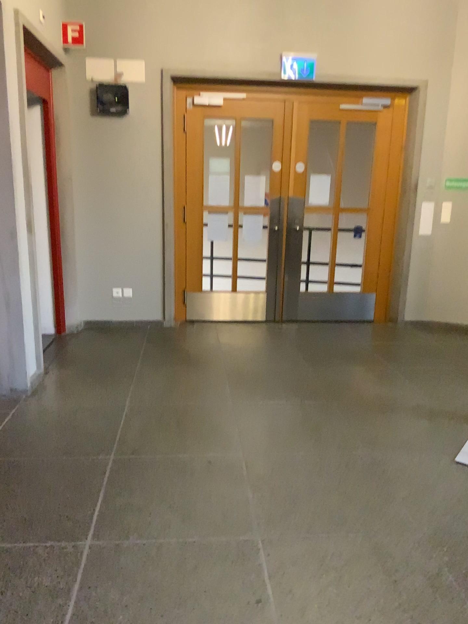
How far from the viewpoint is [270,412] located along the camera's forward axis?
130 inches

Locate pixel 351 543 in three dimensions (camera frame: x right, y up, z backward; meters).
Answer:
(0.48, -0.97, -2.11)

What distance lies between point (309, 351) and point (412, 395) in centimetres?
111

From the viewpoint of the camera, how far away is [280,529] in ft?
7.18

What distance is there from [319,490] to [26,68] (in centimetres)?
388

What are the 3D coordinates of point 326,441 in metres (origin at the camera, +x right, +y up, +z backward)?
(0.54, -0.78, -2.95)

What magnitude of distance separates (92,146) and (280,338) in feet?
8.28

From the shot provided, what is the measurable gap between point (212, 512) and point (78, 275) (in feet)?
10.5

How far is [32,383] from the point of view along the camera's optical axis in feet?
11.7

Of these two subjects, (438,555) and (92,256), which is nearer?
(438,555)

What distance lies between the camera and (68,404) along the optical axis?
3.33 meters

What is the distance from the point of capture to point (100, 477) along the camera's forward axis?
251cm

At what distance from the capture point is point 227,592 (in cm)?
179

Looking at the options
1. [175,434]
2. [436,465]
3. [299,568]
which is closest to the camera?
[299,568]

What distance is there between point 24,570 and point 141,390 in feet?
5.68

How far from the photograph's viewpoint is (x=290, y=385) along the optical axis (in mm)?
3746

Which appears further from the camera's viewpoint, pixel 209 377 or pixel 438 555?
pixel 209 377

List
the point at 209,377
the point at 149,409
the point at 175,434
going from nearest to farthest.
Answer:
the point at 175,434
the point at 149,409
the point at 209,377

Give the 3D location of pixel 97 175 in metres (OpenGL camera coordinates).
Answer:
(-1.28, 1.22, -4.86)

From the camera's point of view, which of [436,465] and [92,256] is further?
[92,256]

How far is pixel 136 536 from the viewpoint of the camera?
2.11 metres

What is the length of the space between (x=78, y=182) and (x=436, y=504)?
13.0 ft

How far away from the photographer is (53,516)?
221 cm
